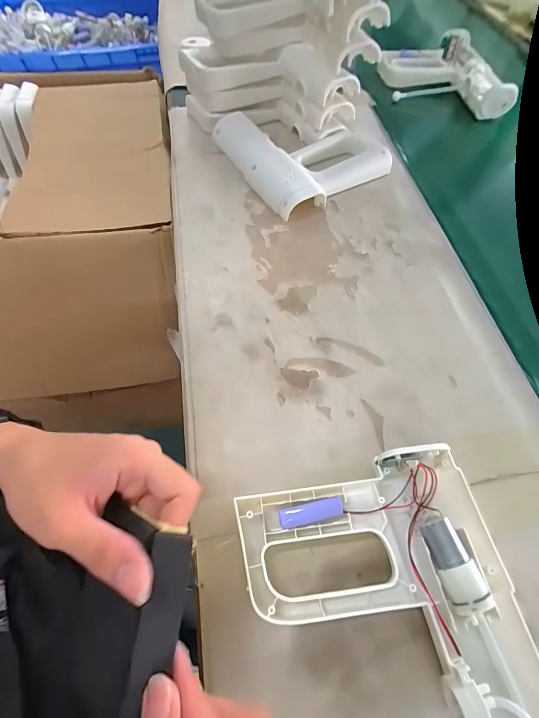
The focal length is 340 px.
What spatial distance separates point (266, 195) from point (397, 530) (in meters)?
0.418

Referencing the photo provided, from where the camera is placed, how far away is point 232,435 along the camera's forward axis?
31.1 centimetres

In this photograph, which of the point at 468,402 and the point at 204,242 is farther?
the point at 204,242

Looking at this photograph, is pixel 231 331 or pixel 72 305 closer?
pixel 231 331

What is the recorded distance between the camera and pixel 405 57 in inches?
25.26

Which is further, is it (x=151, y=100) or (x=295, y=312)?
(x=151, y=100)

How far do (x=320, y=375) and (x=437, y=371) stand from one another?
12.0 cm

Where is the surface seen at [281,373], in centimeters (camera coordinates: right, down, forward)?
(1.2, 1.5, 34.5)

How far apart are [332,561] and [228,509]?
0.304 feet

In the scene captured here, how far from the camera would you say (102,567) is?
0.169 metres

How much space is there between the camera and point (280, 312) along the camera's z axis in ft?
1.241

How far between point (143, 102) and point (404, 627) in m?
0.840

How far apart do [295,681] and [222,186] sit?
1.747 feet

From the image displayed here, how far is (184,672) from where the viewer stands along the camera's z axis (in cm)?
16.8

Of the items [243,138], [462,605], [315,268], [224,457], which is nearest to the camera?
[462,605]

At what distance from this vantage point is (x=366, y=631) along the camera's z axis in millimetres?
248

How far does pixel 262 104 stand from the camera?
520mm

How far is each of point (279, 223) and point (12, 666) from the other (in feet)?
1.649

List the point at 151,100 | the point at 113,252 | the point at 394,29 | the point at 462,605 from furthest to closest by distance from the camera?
the point at 394,29 > the point at 151,100 > the point at 113,252 > the point at 462,605

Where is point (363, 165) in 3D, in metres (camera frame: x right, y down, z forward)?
(0.130, -0.266, 0.463)

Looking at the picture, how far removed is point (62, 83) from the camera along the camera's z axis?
25.60 inches

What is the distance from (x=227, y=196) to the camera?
462mm

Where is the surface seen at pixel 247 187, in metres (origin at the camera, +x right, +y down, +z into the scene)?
(-0.031, -0.239, 0.471)
